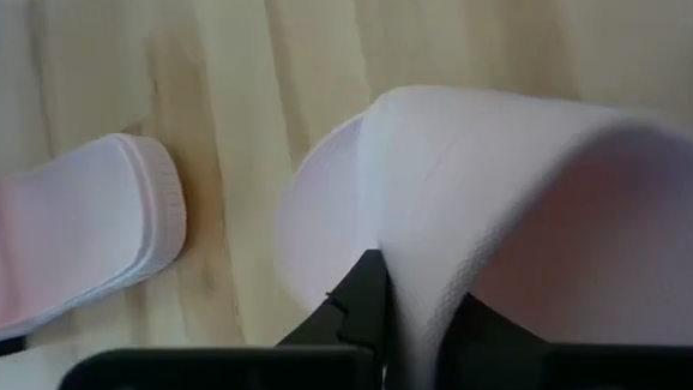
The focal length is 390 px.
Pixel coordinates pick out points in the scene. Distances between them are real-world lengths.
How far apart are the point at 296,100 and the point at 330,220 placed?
71 mm

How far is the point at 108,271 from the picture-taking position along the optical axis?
0.706ft

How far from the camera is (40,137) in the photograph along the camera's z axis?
28.2 centimetres

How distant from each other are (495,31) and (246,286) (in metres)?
0.184

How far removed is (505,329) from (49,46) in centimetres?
35.3

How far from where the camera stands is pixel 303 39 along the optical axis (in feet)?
0.708

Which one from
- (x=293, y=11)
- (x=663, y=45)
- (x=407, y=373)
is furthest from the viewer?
(x=293, y=11)

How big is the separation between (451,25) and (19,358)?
0.357 m

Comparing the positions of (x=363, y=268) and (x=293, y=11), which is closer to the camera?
(x=363, y=268)

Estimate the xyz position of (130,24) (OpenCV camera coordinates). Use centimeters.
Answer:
(-14.4, -11.3, 26.0)

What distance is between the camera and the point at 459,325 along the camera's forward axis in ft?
0.209

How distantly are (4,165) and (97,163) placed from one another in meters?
0.141

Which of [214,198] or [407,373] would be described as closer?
[407,373]

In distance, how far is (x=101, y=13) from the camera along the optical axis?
0.884 ft

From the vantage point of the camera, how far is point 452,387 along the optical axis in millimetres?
58

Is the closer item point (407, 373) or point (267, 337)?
point (407, 373)

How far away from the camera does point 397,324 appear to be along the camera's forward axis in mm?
81

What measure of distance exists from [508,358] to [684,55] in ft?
0.605

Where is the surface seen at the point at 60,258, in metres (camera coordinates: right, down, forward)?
(-0.179, 0.040, 0.244)

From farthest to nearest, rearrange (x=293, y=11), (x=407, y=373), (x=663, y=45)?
(x=293, y=11)
(x=663, y=45)
(x=407, y=373)

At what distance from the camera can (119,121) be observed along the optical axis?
0.258m

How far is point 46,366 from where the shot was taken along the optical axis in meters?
0.267

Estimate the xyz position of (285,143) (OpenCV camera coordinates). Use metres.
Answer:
(-0.033, -0.028, 0.216)
